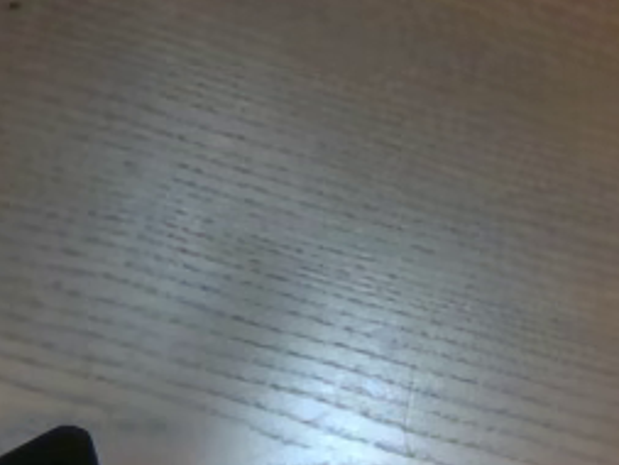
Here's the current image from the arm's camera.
Measured from the camera, the spot at pixel (258,424) is 29 centimetres away.
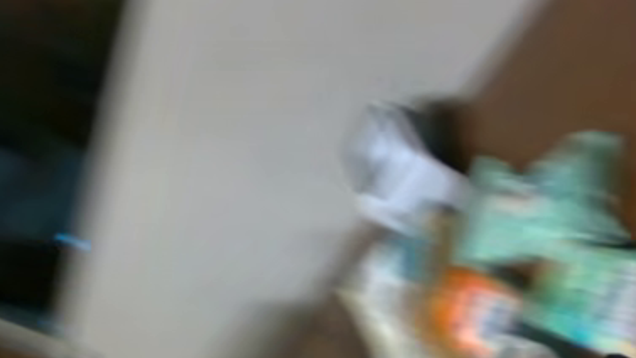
Measured from the camera, the spot at pixel (235,174) is 73 centimetres away.
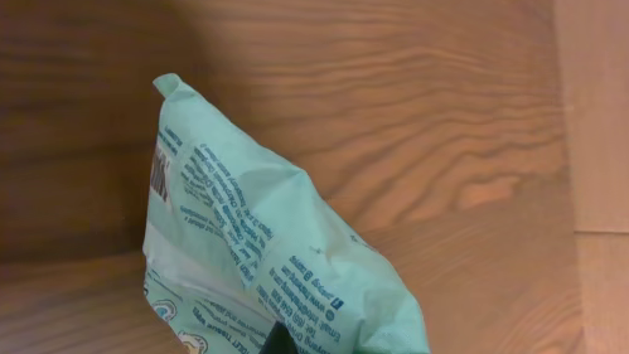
Measured from the camera, the spot at pixel (540,15) is 48 centimetres away.
